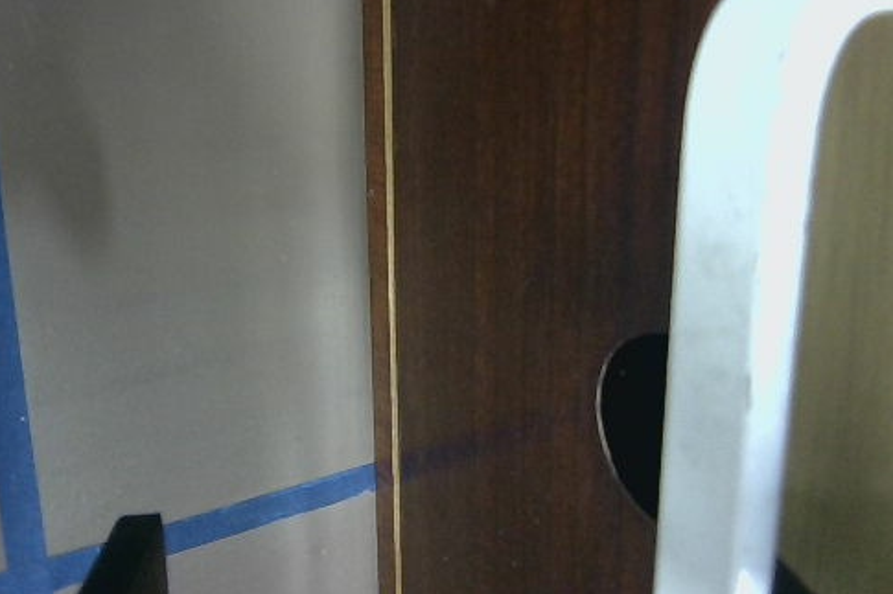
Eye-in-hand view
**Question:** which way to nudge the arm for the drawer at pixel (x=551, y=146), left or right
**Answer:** right

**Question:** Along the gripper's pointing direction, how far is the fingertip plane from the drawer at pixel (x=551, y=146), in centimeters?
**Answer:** 2.3 cm

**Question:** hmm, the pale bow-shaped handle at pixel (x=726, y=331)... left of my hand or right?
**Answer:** right

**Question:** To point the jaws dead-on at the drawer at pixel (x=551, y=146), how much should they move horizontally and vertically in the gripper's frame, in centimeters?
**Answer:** right by 2.8 cm, up by 7.1 cm

